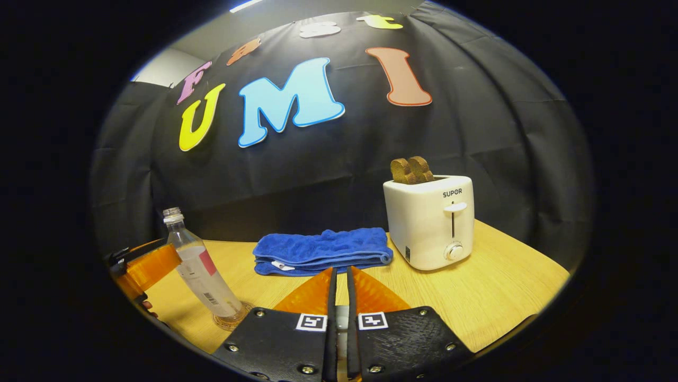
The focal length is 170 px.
> towel visible? Yes or no?
Yes
> The toaster — depth? Tell me briefly.
Close to 207 mm.
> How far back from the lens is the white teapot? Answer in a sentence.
I can't answer that: there isn't a white teapot in the photo.
